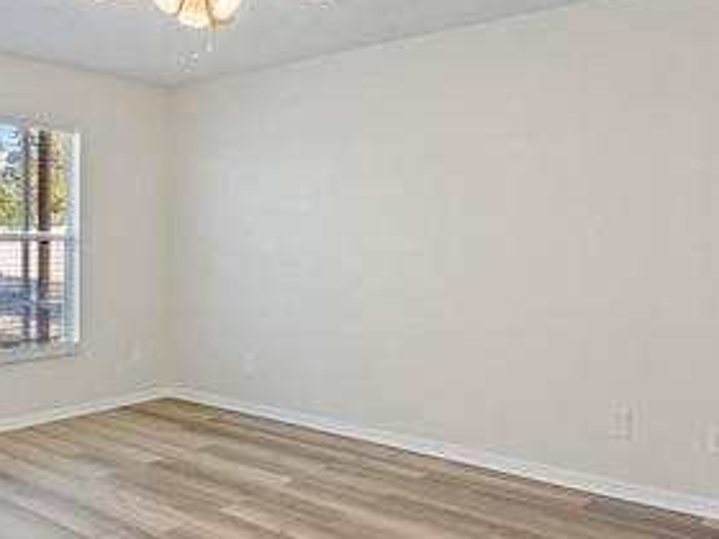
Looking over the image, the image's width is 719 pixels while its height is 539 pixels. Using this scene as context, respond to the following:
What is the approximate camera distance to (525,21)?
3.99 metres

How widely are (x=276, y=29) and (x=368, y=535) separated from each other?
9.29 feet

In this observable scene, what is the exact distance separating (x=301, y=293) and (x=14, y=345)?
6.75 ft

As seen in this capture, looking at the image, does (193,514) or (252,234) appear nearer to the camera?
(193,514)

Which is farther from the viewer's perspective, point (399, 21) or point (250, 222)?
point (250, 222)

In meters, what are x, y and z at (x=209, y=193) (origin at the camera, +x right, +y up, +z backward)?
(-1.21, 0.60, -5.46)

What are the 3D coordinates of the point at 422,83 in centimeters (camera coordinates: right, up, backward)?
(36, 115, -438)

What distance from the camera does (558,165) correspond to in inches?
154

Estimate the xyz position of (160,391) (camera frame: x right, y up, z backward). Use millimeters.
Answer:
(-1664, -997, -5677)

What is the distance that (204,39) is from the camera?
4.32 metres

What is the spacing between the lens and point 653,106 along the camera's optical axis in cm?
366

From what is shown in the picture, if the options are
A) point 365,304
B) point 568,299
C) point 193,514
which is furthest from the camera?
point 365,304

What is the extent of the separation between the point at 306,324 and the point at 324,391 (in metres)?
0.47

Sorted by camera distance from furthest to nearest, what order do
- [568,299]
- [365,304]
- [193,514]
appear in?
[365,304], [568,299], [193,514]

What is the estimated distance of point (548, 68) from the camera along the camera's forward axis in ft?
12.9

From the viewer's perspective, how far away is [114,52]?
4531 mm

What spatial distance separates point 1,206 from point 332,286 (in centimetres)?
236

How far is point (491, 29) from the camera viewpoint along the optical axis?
4.10m

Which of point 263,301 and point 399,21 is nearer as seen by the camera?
point 399,21

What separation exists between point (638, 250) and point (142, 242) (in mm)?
3613

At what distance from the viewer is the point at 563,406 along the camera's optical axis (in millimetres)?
3948

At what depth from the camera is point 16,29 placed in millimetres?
3965

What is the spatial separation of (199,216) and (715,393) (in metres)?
3.69
